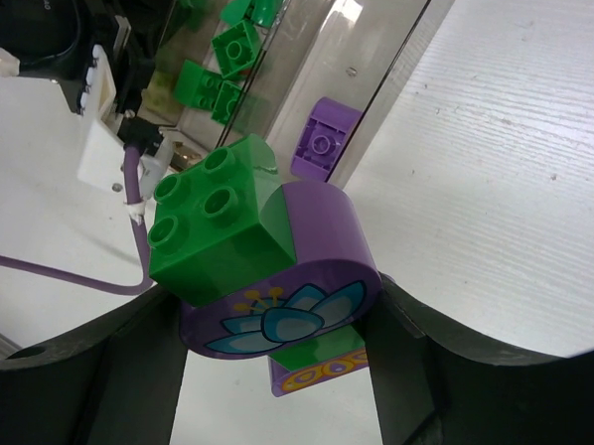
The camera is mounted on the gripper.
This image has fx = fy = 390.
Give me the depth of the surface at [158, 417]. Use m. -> About 0.105m
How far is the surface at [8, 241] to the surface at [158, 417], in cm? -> About 47.0cm
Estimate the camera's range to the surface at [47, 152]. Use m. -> About 0.413m
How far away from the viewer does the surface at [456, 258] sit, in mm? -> About 281mm
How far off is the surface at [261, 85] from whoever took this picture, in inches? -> About 11.8in
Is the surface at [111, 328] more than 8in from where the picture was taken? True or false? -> False
